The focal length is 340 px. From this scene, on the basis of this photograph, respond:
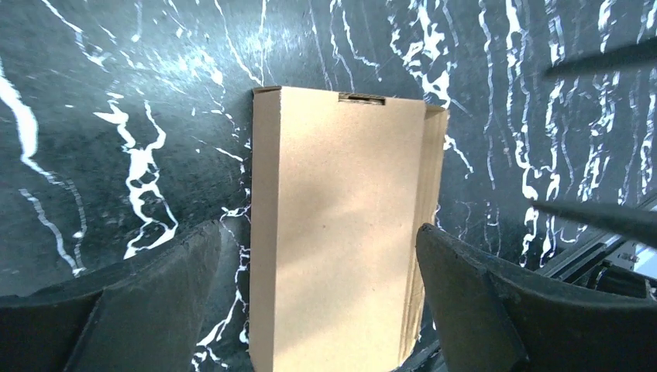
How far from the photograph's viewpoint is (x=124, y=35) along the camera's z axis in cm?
16.6

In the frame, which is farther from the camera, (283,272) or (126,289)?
(283,272)

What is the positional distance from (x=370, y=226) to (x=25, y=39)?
0.190 meters

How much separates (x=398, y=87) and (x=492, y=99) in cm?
10.8

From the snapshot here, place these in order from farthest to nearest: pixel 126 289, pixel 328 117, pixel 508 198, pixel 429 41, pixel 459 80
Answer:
pixel 508 198
pixel 459 80
pixel 429 41
pixel 328 117
pixel 126 289

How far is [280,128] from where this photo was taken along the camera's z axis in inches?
6.24

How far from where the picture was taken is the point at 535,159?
348 millimetres

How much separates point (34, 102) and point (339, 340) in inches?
7.94

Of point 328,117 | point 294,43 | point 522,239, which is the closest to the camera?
point 328,117

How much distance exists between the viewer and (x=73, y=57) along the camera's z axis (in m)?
0.158

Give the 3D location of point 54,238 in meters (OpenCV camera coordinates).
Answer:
(-0.137, 0.025, 0.169)

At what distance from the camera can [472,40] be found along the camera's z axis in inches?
10.77

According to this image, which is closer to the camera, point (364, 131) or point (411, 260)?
point (364, 131)

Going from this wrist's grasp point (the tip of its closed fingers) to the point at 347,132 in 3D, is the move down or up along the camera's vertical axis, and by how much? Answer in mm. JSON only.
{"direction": "up", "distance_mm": 47}

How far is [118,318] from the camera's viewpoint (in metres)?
0.075

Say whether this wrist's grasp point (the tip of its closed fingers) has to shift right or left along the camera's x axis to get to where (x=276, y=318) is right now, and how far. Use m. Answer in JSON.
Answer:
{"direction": "left", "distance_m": 0.022}

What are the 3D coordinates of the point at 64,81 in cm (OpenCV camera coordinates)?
(-12.3, -5.1, 15.8)

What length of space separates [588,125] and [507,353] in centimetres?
42.0

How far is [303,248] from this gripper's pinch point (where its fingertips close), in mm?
32

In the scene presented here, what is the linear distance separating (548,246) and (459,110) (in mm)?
233

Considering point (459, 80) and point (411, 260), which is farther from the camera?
point (459, 80)

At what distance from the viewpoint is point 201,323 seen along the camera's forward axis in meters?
0.128

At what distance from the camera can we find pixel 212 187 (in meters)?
0.201

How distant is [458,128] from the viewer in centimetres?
28.5

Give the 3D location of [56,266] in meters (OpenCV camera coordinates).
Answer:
(-0.138, 0.040, 0.172)

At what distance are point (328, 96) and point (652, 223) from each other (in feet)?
0.473

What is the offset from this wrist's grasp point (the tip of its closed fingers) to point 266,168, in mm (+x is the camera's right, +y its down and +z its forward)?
(-28, -29, 31)
